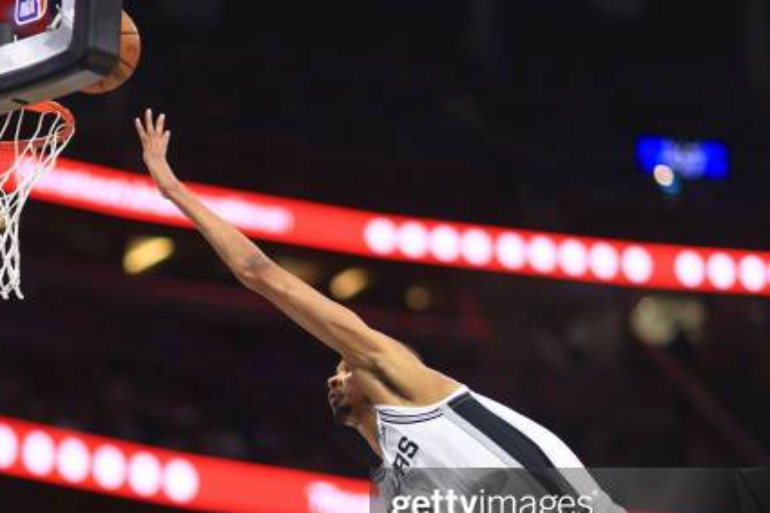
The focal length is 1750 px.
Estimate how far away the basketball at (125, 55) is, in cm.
622.7
